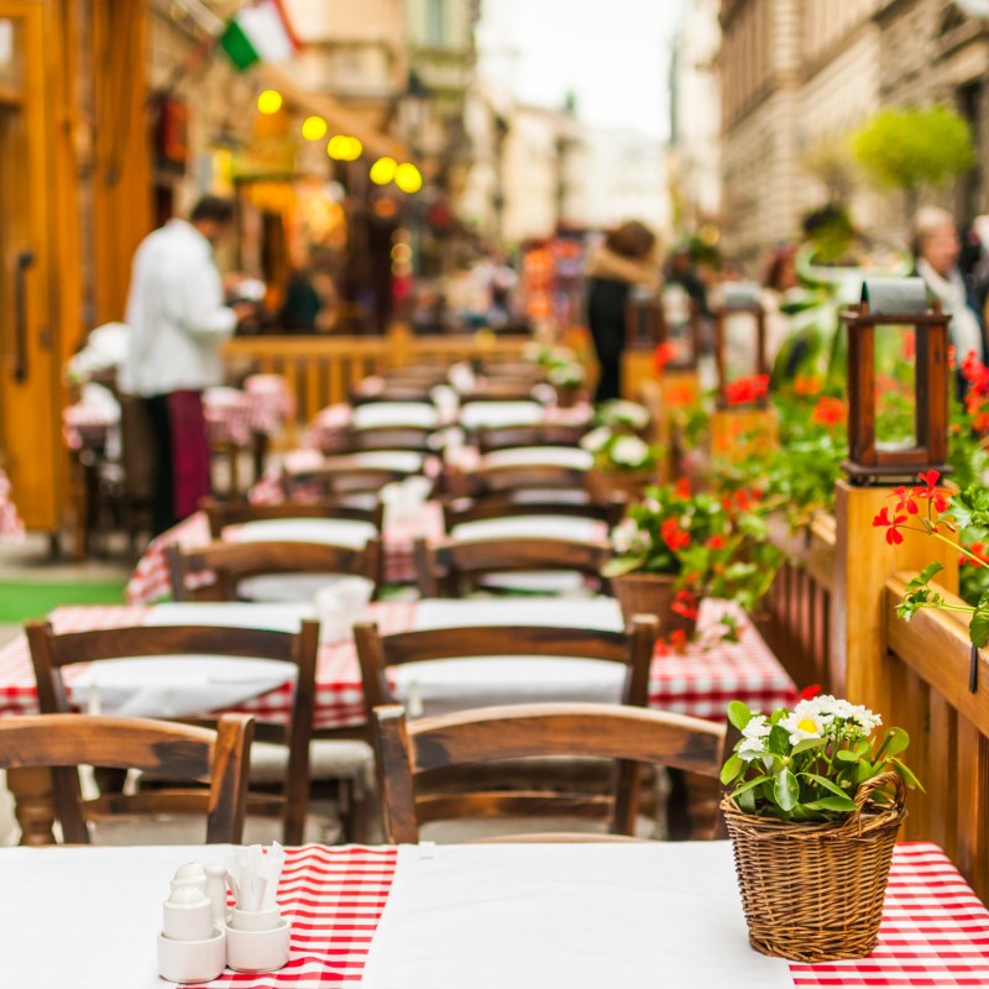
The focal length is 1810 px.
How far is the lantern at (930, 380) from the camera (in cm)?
331.2
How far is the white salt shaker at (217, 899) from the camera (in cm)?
217.8
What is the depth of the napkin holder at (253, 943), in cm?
214.8
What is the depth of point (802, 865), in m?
2.131
